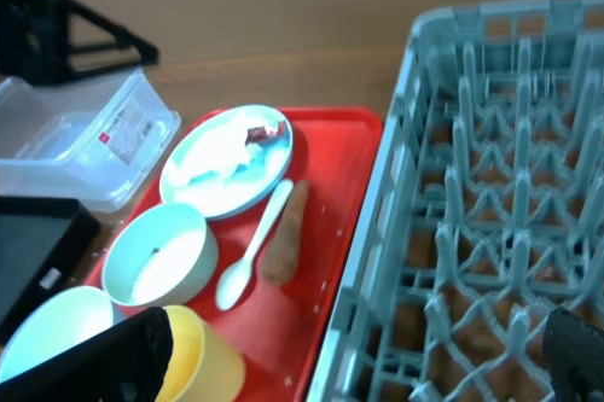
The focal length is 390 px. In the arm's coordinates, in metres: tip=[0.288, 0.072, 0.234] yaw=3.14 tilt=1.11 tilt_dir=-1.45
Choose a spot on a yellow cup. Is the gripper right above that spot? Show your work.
Yellow cup: at (198, 354)
Spot straight below the gripper: below the image
Error right in the image ≈ -0.163 m
Error up in the image ≈ 0.049 m
Image right, in the arm's axes = (cos(yaw), sin(yaw)) = (cos(3.14), sin(3.14)) = (-1.000, 0.002)
Image up, in the arm's axes = (-sin(yaw), cos(yaw)) = (-0.002, -1.000)
Move = error right × image right + error up × image up = -0.163 × (-1.000, 0.002) + 0.049 × (-0.002, -1.000) = (0.163, -0.049) m
Target = tip + move = (0.288, 0.072) + (0.163, -0.049) = (0.451, 0.023) m
Length of the move = √(0.163² + (-0.049)²) = 0.170 m
Lined up (within 0.02 m)? 0.170 ≥ 0.02, so no
